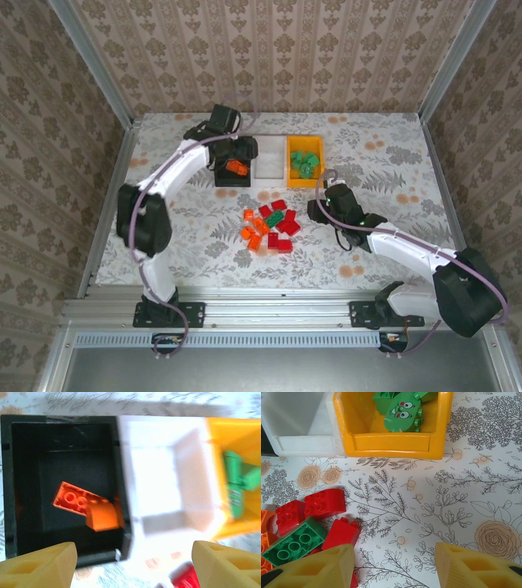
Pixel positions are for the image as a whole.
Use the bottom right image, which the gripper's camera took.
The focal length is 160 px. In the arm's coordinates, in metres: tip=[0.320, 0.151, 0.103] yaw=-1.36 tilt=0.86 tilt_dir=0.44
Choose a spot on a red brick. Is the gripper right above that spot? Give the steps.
Red brick: at (325, 502)
Spot straight below the gripper: (414, 552)
Error right in the image ≈ -0.106 m
Error up in the image ≈ 0.062 m
Image right, in the arm's axes = (cos(yaw), sin(yaw)) = (cos(-1.36), sin(-1.36)) = (0.209, -0.978)
Image up, in the arm's axes = (-sin(yaw), cos(yaw)) = (0.978, 0.209)
Move = error right · image right + error up · image up = -0.106 · (0.209, -0.978) + 0.062 · (0.978, 0.209) = (0.038, 0.117) m
Target = tip + move = (0.320, 0.151) + (0.038, 0.117) = (0.358, 0.268) m
Length of the move = √(0.038² + 0.117²) = 0.123 m
Lined up (within 0.02 m)? 0.123 ≥ 0.02, so no
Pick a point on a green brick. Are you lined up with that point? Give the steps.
Green brick: at (296, 543)
Spot straight below the gripper: (414, 552)
Error right in the image ≈ -0.136 m
Error up in the image ≈ 0.013 m
Image right, in the arm's axes = (cos(yaw), sin(yaw)) = (cos(-1.36), sin(-1.36)) = (0.209, -0.978)
Image up, in the arm's axes = (-sin(yaw), cos(yaw)) = (0.978, 0.209)
Move = error right · image right + error up · image up = -0.136 · (0.209, -0.978) + 0.013 · (0.978, 0.209) = (-0.016, 0.136) m
Target = tip + move = (0.320, 0.151) + (-0.016, 0.136) = (0.304, 0.287) m
Length of the move = √((-0.016)² + 0.136²) = 0.137 m
Lined up (within 0.02 m)? 0.137 ≥ 0.02, so no
